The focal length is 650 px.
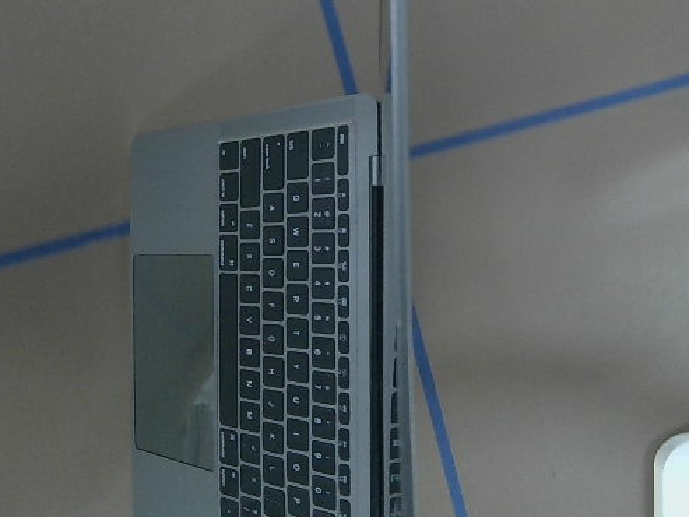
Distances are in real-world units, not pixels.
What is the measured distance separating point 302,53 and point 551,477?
0.393m

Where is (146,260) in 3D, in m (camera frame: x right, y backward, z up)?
(-0.132, -0.437, -0.001)

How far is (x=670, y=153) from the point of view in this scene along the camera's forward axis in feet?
1.686

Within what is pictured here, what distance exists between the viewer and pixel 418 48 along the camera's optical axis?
47.9cm

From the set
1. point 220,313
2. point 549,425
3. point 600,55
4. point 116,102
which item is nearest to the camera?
point 220,313

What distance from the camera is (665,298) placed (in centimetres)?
52.9

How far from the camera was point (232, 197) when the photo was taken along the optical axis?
15.55 inches

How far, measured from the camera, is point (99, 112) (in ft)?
1.513

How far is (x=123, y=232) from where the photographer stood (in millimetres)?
470

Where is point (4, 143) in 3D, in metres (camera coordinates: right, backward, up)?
(-0.238, -0.458, 0.081)

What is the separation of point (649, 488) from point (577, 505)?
6.2 cm

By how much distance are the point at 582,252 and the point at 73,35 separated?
0.412 m

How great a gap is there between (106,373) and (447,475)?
27.7 cm

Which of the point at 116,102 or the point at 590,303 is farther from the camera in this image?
the point at 590,303

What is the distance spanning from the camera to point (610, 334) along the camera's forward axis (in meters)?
0.528

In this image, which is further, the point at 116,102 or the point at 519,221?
the point at 519,221

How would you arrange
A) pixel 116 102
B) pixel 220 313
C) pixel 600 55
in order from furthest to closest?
pixel 600 55
pixel 116 102
pixel 220 313

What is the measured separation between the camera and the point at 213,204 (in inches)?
15.79

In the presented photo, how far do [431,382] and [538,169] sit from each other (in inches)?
7.32

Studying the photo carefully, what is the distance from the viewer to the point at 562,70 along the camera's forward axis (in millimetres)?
496

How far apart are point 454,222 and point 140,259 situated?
23.2cm

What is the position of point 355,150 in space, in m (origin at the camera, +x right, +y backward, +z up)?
(0.006, -0.338, 0.057)

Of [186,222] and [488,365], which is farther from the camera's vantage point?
[488,365]
